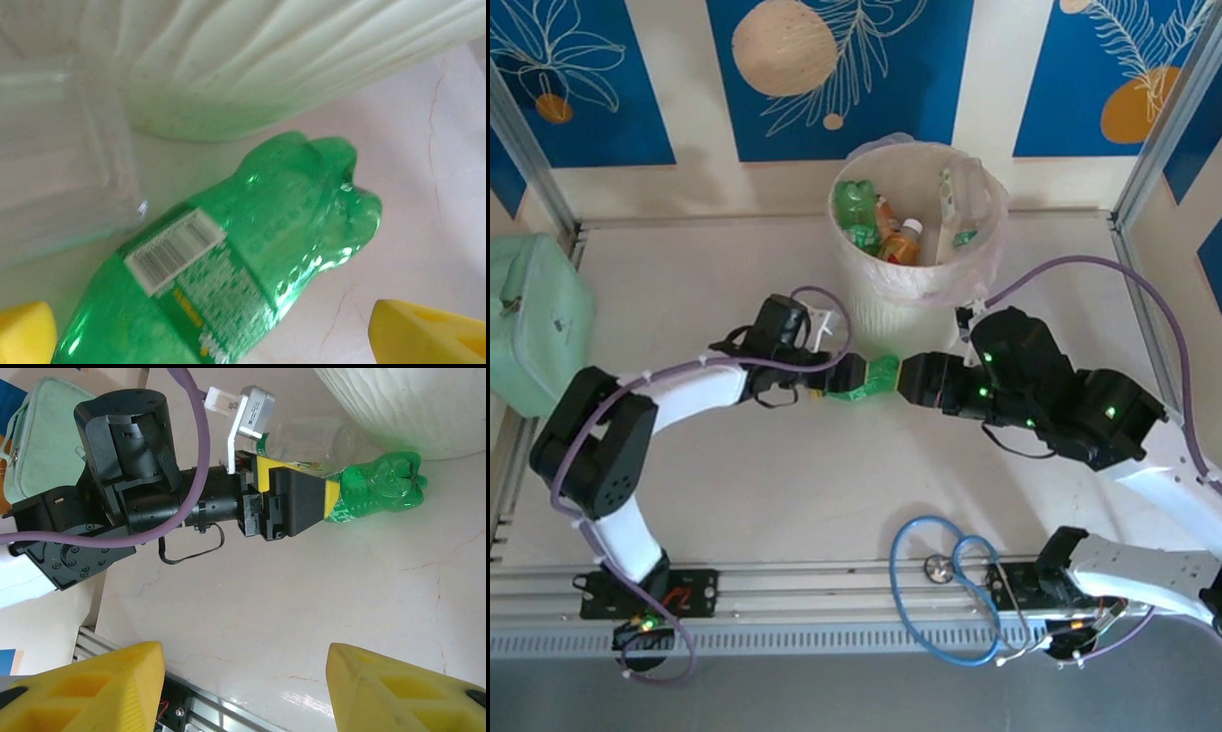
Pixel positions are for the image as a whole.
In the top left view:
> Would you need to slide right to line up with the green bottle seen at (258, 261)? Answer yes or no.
yes
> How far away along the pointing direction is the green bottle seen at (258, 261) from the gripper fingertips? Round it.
0.02 metres
